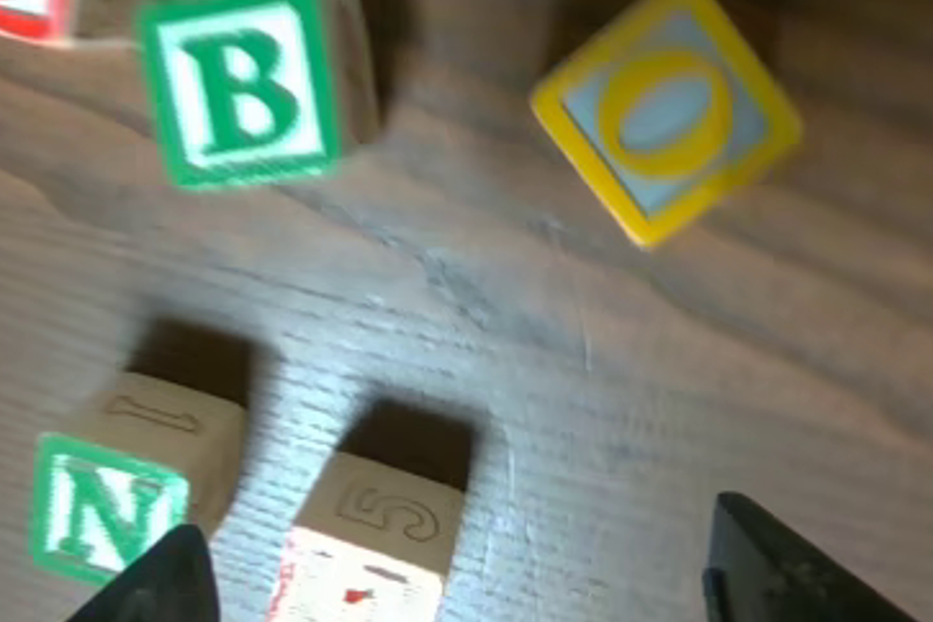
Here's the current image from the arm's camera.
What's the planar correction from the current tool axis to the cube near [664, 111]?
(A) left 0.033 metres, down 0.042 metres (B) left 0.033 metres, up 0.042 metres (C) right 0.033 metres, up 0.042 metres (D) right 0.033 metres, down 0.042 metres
(C)
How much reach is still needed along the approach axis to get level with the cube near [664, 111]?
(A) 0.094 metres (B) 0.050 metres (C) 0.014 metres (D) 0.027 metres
(B)
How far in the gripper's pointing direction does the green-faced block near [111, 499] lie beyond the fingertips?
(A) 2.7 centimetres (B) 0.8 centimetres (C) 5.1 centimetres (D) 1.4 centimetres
(C)
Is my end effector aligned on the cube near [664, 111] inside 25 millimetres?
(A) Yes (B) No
(B)
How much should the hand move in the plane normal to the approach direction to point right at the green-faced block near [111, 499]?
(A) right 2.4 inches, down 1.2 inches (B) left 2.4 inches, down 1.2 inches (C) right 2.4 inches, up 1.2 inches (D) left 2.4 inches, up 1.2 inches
(B)
